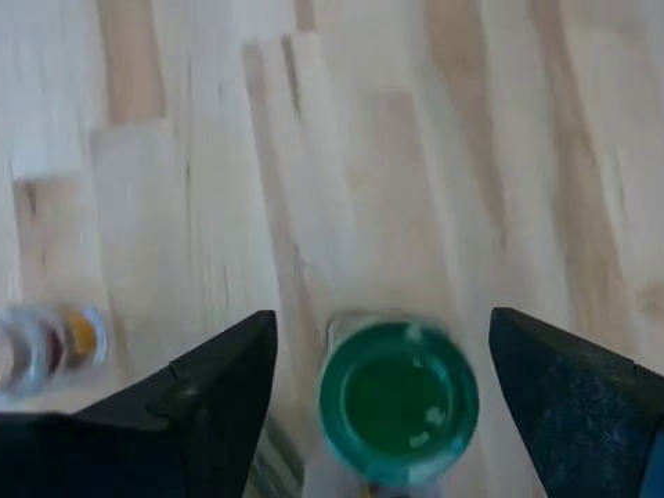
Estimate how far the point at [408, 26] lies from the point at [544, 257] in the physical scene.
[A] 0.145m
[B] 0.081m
[A]
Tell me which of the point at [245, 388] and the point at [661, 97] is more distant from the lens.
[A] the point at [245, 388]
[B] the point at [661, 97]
[B]
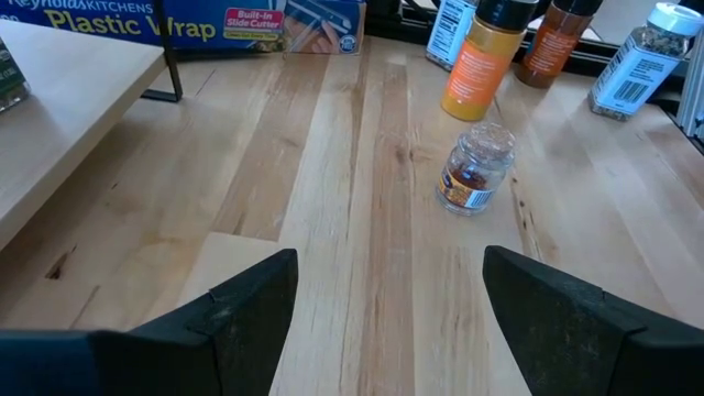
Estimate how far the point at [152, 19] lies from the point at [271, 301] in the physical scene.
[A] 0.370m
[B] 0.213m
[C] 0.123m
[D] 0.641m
[A]
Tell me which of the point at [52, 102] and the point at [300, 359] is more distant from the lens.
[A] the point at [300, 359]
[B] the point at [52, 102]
[B]
